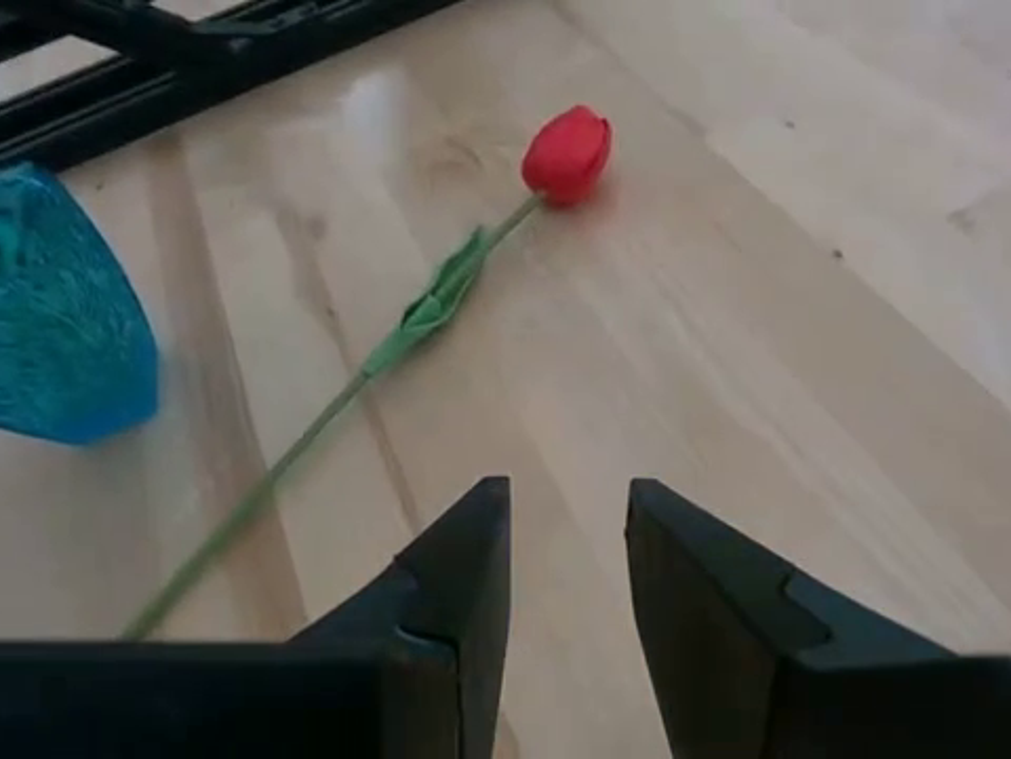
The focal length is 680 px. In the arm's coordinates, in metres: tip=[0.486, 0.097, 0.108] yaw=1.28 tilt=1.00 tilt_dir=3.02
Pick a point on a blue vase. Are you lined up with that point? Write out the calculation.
Blue vase: pixel (15, 344)
Spot straight below the gripper: (640, 666)
Offset right in the picture ≈ -0.191 m
Offset up in the picture ≈ 0.094 m
Picture right, in the arm's axes = (cos(yaw), sin(yaw)) = (cos(1.28), sin(1.28)) = (0.287, 0.958)
Picture up, in the arm's axes = (-sin(yaw), cos(yaw)) = (-0.958, 0.287)
Move = offset right × picture right + offset up × picture up = -0.191 × (0.287, 0.958) + 0.094 × (-0.958, 0.287) = (-0.145, -0.156) m
Target = tip + move = (0.486, 0.097) + (-0.145, -0.156) = (0.341, -0.059) m
Distance to move = √((-0.145)² + (-0.156)²) = 0.213 m
Lined up (within 0.02 m)? 0.213 ≥ 0.02, so no
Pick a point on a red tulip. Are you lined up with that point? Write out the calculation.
Red tulip: pixel (569, 148)
Spot straight below the gripper: (640, 666)
Offset right in the picture ≈ -0.006 m
Offset up in the picture ≈ 0.205 m
Picture right, in the arm's axes = (cos(yaw), sin(yaw)) = (cos(1.28), sin(1.28)) = (0.287, 0.958)
Picture up, in the arm's axes = (-sin(yaw), cos(yaw)) = (-0.958, 0.287)
Move = offset right × picture right + offset up × picture up = -0.006 × (0.287, 0.958) + 0.205 × (-0.958, 0.287) = (-0.198, 0.053) m
Target = tip + move = (0.486, 0.097) + (-0.198, 0.053) = (0.288, 0.150) m
Distance to move = √((-0.198)² + 0.053²) = 0.205 m
Lined up (within 0.02 m)? 0.205 ≥ 0.02, so no
